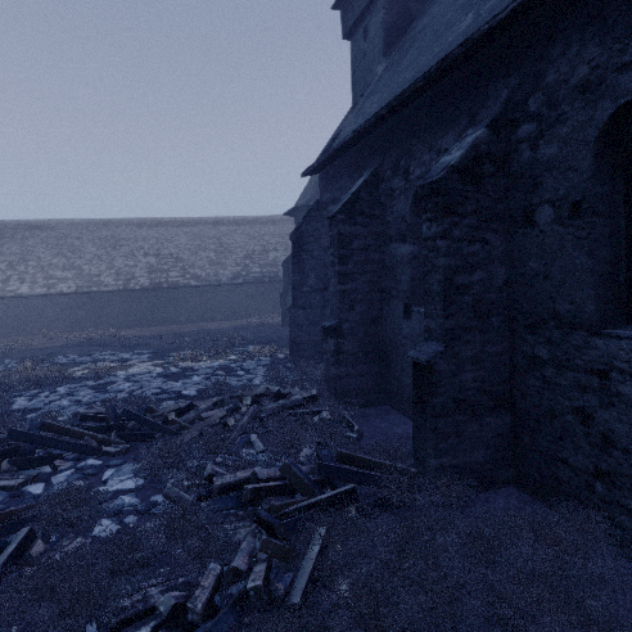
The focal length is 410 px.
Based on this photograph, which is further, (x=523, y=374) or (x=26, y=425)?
(x=26, y=425)

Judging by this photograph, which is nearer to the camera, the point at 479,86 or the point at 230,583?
the point at 230,583

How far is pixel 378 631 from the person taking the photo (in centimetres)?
433

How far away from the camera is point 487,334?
6.75m

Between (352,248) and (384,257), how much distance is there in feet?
2.82

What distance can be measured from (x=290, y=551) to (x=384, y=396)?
646 centimetres

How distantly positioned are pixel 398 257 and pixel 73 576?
27.0 feet

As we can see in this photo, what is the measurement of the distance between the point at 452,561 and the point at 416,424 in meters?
2.29

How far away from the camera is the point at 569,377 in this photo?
19.3 ft

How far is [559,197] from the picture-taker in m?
5.68

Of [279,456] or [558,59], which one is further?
[279,456]

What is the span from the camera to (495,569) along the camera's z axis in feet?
16.7

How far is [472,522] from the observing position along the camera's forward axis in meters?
5.29

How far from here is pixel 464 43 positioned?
633cm

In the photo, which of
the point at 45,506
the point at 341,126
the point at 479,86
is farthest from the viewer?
the point at 341,126

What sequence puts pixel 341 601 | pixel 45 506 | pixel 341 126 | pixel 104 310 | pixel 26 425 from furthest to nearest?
pixel 104 310 > pixel 341 126 > pixel 26 425 > pixel 45 506 > pixel 341 601

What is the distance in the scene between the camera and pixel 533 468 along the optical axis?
6682 mm

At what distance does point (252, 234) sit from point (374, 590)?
34.8 metres

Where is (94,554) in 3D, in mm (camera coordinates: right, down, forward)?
(-2761, 2925, 5199)

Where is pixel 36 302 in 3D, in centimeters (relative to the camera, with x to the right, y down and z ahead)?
(-2019, -104, 2841)

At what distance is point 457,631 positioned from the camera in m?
4.16

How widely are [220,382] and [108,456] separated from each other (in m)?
4.43

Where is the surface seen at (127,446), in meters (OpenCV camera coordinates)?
(-4.01, 2.73, 8.74)
